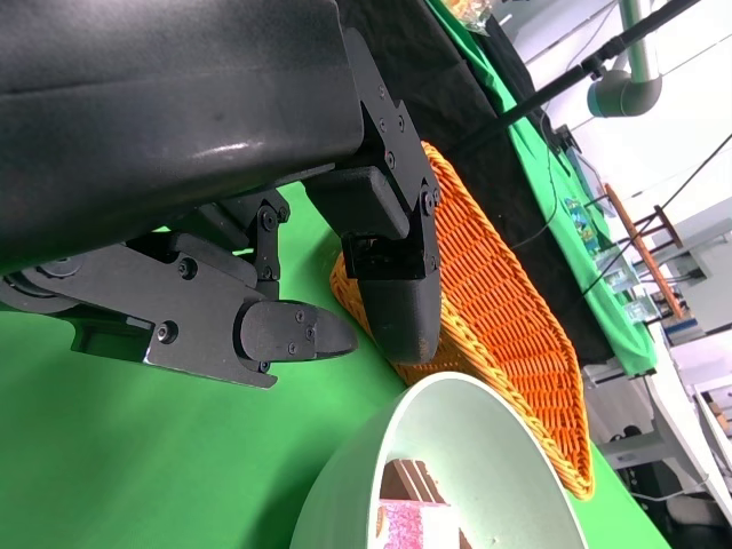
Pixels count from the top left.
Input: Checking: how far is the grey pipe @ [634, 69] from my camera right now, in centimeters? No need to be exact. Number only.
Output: 119
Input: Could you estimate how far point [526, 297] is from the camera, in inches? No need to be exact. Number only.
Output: 18
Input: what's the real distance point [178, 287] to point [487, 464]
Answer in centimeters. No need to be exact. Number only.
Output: 27
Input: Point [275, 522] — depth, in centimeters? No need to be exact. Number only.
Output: 23
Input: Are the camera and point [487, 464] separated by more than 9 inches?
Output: yes
